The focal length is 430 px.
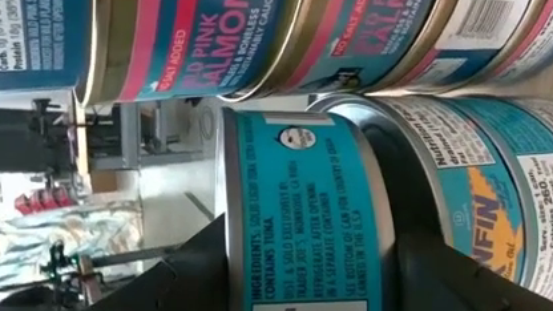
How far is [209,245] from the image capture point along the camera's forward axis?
0.08 meters

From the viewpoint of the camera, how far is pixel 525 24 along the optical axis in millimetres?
134

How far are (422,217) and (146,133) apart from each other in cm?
325.7

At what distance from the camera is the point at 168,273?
0.07 m

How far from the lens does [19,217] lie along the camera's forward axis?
4036 millimetres

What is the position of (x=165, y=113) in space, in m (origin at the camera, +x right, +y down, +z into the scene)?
(-0.827, -0.311, 3.184)

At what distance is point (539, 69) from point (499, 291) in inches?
5.09

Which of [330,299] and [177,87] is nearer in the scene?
[330,299]

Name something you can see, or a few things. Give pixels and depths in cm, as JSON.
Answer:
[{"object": "teal tuna tin", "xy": [302, 250], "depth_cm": 8.2}]

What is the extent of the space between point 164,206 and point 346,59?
162.79 inches

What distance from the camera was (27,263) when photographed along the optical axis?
12.587ft

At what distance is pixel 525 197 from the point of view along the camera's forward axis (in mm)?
113

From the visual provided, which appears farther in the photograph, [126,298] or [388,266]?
[388,266]

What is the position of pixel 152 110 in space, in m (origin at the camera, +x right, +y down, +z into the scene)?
(-0.927, -0.331, 3.183)

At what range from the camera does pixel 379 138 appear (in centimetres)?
11.6

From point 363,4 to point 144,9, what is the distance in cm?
5.1

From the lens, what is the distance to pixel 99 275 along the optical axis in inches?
123.84

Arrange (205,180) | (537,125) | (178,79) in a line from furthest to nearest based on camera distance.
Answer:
(205,180) > (537,125) > (178,79)
